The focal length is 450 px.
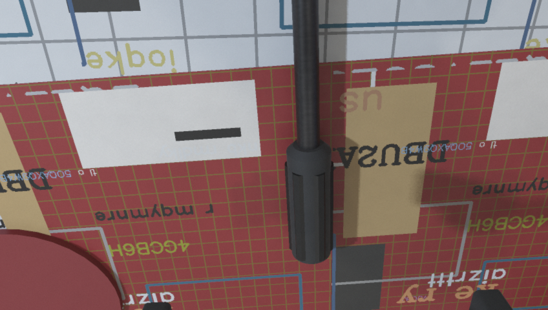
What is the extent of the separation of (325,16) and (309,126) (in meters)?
0.044

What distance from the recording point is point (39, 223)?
227 millimetres

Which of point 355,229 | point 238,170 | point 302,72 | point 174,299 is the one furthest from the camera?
point 174,299

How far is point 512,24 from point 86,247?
0.226m

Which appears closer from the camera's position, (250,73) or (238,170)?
(250,73)

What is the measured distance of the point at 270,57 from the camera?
18.8cm

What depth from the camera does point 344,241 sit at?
0.240m

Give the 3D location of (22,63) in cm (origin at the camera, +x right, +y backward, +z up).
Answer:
(-10.3, -18.5, 3.7)

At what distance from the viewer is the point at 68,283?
0.243 meters

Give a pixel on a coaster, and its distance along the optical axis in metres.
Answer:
(52, 275), 0.240 metres

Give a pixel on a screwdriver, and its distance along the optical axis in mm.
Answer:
(308, 148), 192 mm

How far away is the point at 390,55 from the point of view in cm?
18.9

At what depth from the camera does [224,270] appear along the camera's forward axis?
9.76 inches

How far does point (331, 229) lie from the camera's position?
0.713ft

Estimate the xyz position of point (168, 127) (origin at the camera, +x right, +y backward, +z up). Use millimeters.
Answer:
(-47, -202, 12)

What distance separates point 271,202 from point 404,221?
0.070 metres

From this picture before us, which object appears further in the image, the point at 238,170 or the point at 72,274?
the point at 72,274

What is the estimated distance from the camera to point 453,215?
0.234m

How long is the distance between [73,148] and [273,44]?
0.102 metres
